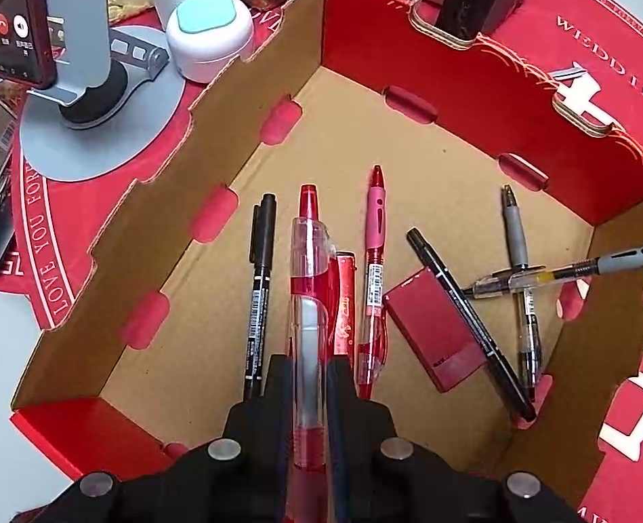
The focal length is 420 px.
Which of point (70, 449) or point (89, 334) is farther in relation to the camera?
point (89, 334)

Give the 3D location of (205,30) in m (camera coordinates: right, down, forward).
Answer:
(-0.074, -0.150, 0.233)

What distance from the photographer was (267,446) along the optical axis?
0.081 meters

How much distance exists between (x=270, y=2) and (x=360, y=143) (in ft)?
0.491

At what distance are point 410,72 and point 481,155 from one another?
0.077 metres

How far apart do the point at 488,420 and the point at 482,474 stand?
0.035m

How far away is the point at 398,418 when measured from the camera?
22.8 cm

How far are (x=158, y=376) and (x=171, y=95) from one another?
0.643 feet

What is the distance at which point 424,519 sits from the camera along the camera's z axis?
0.195 feet

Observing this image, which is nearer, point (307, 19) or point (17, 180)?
point (307, 19)

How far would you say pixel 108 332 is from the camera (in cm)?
20.2

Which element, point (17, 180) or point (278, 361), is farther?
point (17, 180)

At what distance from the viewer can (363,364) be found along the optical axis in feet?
0.751

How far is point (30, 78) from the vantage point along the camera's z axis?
0.187m

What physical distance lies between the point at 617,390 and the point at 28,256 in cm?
37.4

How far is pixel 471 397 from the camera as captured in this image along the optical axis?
232 mm

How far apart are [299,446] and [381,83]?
0.788ft

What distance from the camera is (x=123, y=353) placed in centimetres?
23.1

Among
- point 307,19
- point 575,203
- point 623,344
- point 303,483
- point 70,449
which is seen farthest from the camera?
point 575,203

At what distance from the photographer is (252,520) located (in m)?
0.066

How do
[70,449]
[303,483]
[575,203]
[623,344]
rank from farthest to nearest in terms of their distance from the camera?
[575,203]
[623,344]
[70,449]
[303,483]

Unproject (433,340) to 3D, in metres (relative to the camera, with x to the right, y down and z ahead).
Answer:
(0.064, 0.045, 0.230)

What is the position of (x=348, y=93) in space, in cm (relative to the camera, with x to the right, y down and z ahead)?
(2.0, -11.8, 27.8)
